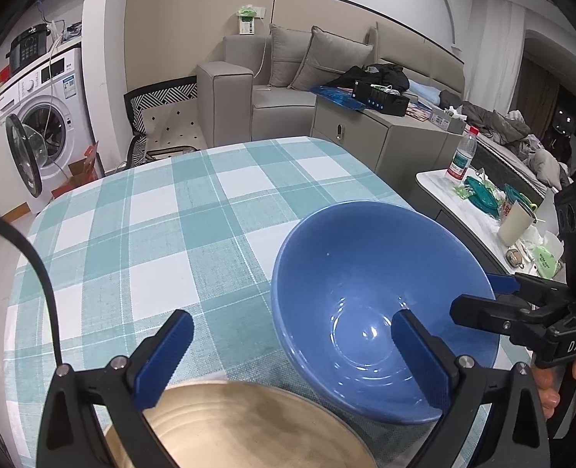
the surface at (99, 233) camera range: 10 in
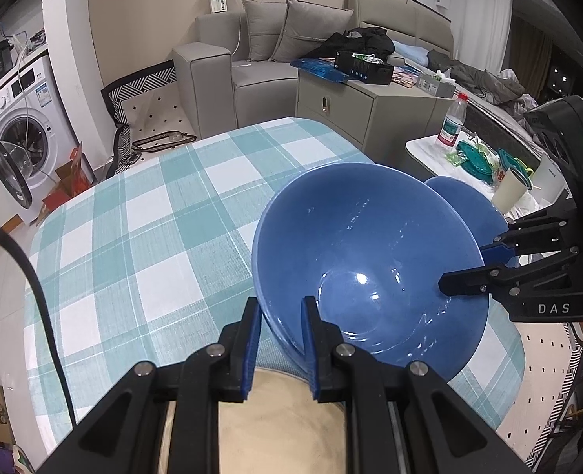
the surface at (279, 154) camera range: 16 in
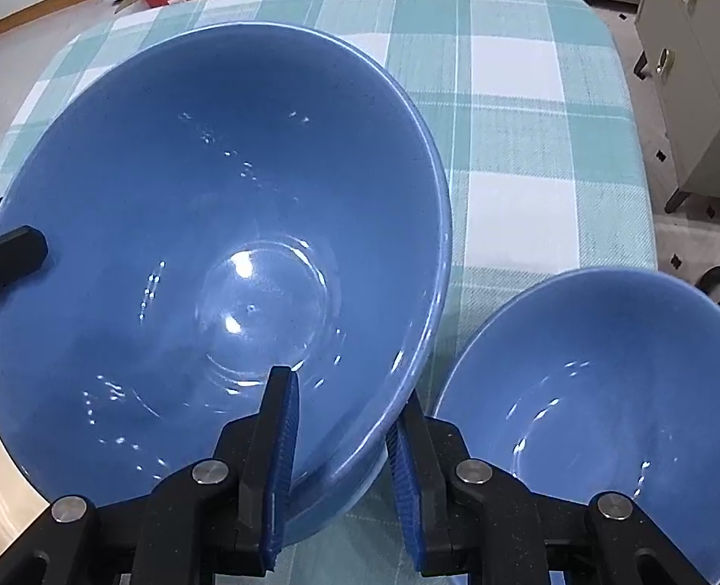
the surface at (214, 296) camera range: 7 in
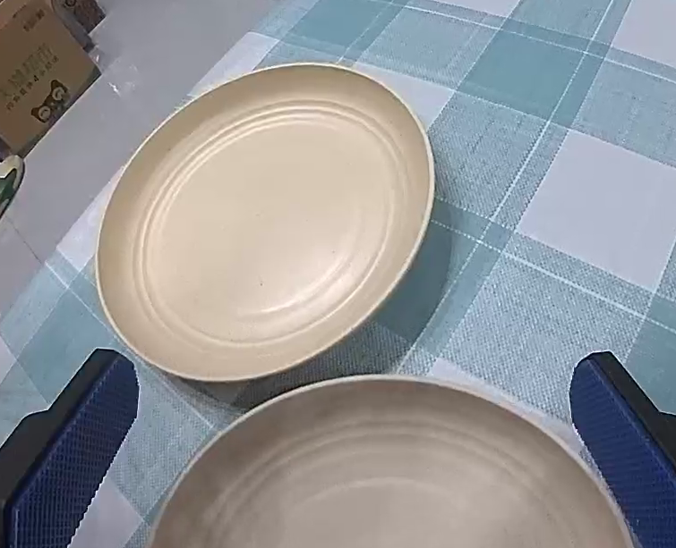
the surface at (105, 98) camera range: 48 in
